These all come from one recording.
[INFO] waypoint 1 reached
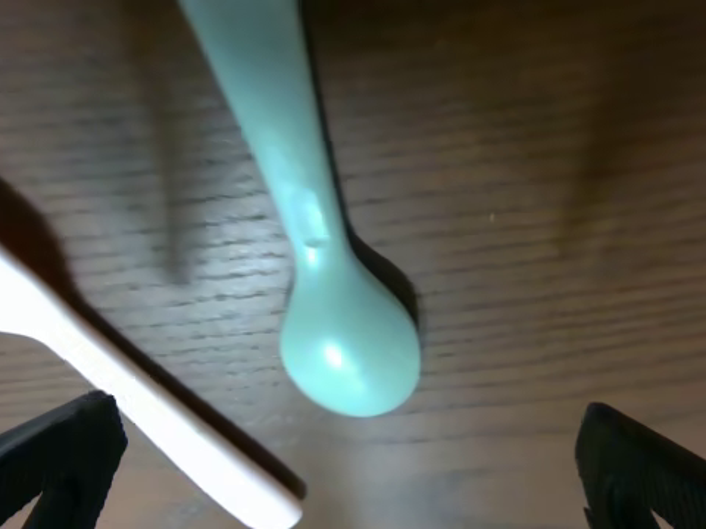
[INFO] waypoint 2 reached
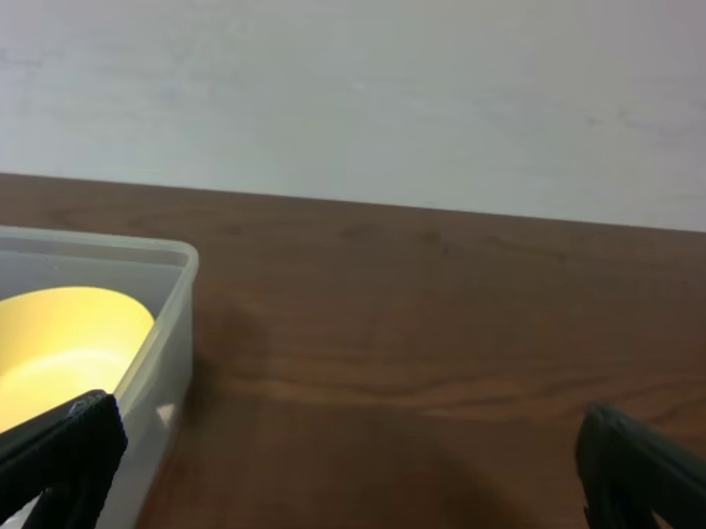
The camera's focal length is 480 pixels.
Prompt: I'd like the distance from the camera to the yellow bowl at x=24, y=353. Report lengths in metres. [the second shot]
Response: 0.278 metres

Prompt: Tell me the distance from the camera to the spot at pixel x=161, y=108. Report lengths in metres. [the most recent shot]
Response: 0.554 metres

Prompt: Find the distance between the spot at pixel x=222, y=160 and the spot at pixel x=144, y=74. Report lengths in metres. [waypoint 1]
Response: 0.021 metres

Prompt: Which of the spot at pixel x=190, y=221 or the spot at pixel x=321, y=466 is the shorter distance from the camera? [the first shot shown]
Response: The spot at pixel x=190, y=221

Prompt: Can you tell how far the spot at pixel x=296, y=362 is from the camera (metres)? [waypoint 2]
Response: 0.354 metres

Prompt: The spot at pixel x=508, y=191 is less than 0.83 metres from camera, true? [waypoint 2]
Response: Yes

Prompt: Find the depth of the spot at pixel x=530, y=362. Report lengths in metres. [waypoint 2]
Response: 0.377 metres

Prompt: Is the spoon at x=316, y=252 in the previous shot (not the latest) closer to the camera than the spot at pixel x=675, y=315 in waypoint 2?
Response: Yes

